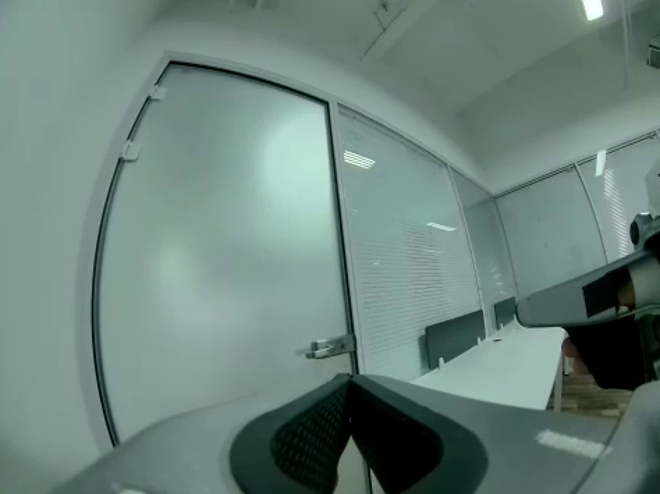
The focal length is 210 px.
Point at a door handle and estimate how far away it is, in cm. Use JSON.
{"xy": [329, 347], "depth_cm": 74.7}
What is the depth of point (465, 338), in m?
1.196
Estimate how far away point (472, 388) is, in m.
0.694
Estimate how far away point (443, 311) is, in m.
1.210
